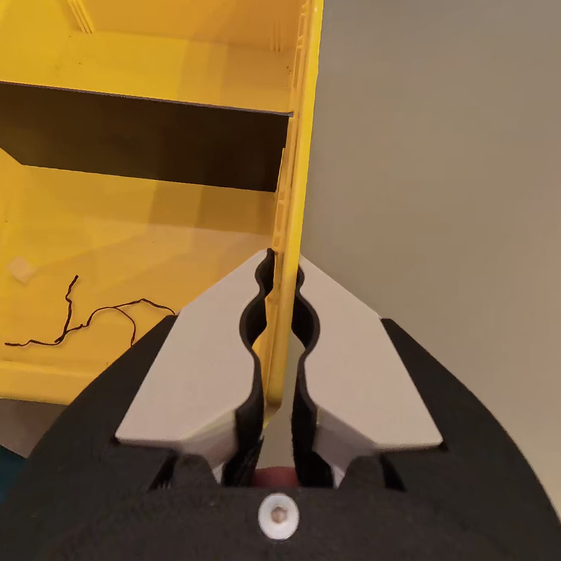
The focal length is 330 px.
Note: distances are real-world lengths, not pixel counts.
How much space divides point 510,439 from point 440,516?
0.085 ft

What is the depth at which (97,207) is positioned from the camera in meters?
0.225

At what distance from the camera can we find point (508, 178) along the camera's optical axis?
25.0 cm

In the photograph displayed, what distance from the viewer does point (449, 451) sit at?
62 mm

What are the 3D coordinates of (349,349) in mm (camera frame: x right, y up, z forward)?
(17, -18, 85)

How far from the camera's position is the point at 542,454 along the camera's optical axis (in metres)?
0.196

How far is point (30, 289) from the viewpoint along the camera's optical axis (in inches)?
8.23

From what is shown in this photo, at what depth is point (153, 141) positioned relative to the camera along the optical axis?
0.193 m

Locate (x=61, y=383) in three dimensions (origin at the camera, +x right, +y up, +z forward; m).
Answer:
(-0.092, -0.044, 0.139)

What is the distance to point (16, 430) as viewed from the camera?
0.193m

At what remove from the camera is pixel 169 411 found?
6.8 cm

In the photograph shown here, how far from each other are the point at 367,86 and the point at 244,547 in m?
0.306

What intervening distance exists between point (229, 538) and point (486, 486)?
4.4 cm

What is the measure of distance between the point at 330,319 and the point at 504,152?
0.248 meters

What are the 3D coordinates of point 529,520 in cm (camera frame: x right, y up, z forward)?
(3.9, -3.8, 5.3)

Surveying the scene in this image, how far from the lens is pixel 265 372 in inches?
4.97
